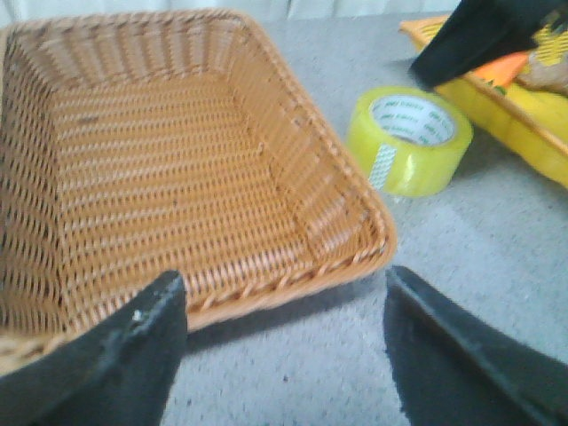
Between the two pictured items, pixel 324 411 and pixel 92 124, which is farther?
pixel 92 124

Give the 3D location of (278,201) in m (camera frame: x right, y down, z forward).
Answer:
(-0.005, 0.005, 0.354)

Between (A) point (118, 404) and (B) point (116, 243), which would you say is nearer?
(A) point (118, 404)

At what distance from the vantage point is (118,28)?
425 millimetres

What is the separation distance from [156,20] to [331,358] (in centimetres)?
35.1

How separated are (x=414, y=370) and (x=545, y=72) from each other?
0.564 metres

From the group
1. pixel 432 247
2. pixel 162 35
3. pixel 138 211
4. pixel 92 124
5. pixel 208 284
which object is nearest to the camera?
pixel 208 284

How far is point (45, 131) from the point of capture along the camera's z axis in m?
0.368

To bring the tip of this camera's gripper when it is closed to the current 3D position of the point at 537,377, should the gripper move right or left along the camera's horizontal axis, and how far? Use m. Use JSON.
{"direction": "right", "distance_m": 0.037}

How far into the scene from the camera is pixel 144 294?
0.092m

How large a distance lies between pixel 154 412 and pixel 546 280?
35.3 cm

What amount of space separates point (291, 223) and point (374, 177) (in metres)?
0.106

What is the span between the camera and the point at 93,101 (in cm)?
41.6

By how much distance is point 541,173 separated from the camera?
1.398 ft

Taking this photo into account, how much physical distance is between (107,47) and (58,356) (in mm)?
420

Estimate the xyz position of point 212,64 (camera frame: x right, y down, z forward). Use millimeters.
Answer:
(-78, -141, 473)

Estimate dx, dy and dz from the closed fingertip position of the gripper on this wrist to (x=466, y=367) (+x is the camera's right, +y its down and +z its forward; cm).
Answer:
(3.0, -0.5, -4.4)

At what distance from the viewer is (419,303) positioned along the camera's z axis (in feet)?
0.305

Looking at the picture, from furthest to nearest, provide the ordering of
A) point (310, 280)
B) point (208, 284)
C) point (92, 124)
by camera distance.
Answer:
point (92, 124) > point (208, 284) > point (310, 280)

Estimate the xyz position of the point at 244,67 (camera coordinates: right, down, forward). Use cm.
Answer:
(-4.0, -12.8, 44.1)

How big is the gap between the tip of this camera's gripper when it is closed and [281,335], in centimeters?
18.5

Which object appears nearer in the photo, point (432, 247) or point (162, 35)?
point (432, 247)

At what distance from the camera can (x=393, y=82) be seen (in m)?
0.551

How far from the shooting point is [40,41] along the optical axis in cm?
40.1

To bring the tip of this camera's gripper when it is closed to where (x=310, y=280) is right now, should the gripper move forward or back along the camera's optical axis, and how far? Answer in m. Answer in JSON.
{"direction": "forward", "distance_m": 0.131}

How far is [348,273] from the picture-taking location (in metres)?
0.251

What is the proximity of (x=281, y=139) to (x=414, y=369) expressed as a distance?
11.52 inches
